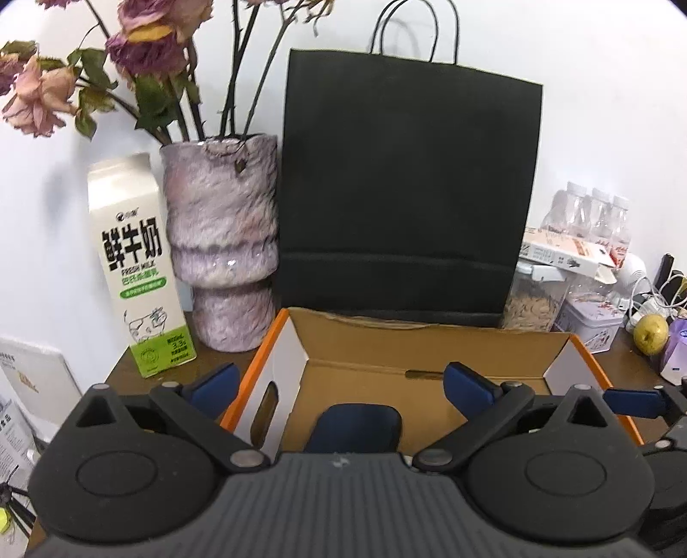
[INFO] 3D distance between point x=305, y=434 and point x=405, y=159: 10.5 in
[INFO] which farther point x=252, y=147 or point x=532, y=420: point x=252, y=147
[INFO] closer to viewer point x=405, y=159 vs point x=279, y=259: point x=405, y=159
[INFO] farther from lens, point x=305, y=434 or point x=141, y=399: point x=305, y=434
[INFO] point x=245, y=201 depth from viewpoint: 11.2 in
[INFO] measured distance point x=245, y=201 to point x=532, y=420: 11.1 in
